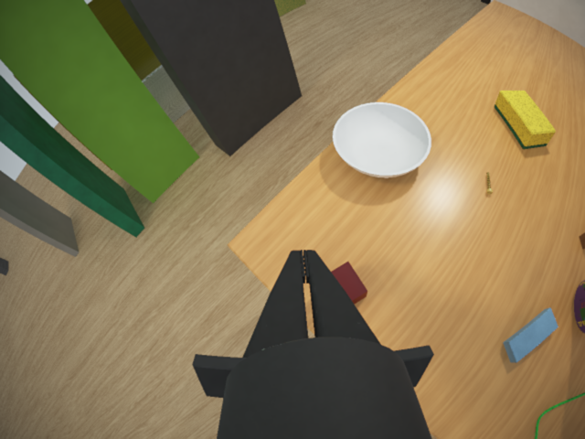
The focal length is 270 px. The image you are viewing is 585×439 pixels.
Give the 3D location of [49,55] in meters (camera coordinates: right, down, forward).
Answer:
(-0.847, -0.573, 0.525)

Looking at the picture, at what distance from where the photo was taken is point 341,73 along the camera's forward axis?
1.414m

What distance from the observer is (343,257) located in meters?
0.265

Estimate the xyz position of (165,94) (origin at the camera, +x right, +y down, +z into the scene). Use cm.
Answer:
(-78.7, -77.6, 140.9)

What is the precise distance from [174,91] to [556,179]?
5.894ft

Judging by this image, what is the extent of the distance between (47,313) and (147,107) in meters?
1.530

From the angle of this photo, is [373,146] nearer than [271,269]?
No

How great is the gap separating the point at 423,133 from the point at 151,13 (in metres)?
0.909

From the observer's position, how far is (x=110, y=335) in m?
1.014

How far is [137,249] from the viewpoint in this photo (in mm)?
1190

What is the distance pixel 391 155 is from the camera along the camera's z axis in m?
0.300

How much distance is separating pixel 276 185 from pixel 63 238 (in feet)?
4.523

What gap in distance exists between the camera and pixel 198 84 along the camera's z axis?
3.038 feet

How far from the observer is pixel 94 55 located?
66.1cm

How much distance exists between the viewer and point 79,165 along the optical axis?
93.7 cm

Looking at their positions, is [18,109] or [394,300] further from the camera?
[18,109]

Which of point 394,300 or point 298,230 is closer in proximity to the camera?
point 394,300

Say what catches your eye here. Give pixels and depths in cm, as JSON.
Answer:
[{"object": "sponge", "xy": [524, 119], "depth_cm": 24.3}, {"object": "bowl", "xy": [382, 139], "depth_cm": 31.2}, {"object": "bolt", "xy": [489, 189], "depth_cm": 24.7}, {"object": "cube", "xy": [350, 282], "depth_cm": 22.1}, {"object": "block", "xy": [530, 336], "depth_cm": 16.7}]
